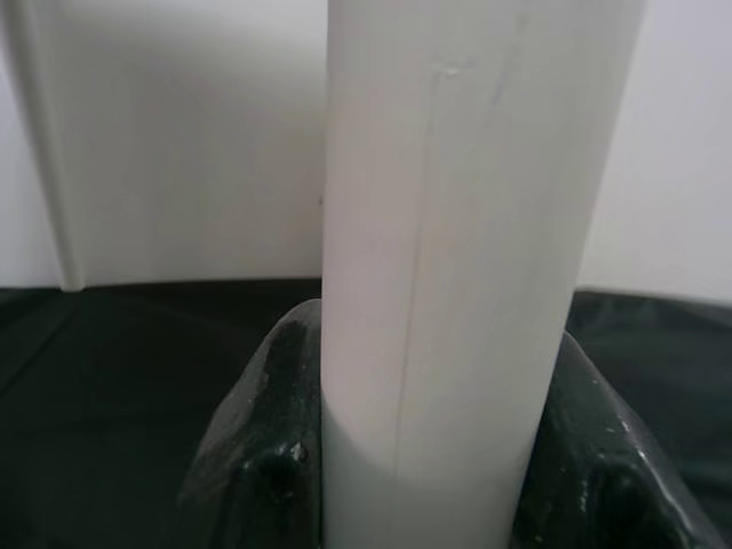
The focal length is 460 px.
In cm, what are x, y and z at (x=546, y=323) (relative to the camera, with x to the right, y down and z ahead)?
(2.3, 0.7, 5.8)

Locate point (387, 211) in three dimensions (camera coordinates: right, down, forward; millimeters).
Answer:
(3, -7, 54)

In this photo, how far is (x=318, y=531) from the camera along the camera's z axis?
6.1cm

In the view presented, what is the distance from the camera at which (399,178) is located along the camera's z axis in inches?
2.12

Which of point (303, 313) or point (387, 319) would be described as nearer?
point (387, 319)

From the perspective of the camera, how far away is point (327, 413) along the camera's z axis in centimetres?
6.3

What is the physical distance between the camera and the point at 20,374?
34.9 centimetres

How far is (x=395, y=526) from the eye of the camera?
62mm

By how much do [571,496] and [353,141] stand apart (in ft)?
0.17

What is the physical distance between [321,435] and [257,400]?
0.035 feet

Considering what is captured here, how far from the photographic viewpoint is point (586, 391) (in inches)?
2.39

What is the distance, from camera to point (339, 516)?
65mm

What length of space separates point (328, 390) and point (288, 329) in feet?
0.05

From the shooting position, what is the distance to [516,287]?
56 mm

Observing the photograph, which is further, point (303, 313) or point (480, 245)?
point (303, 313)

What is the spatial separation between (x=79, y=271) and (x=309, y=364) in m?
0.55

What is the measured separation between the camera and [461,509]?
0.201 feet

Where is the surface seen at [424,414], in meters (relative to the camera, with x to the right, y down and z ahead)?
(0.007, 0.019, 0.057)

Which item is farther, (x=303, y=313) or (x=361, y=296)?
(x=303, y=313)

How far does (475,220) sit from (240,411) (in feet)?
0.13
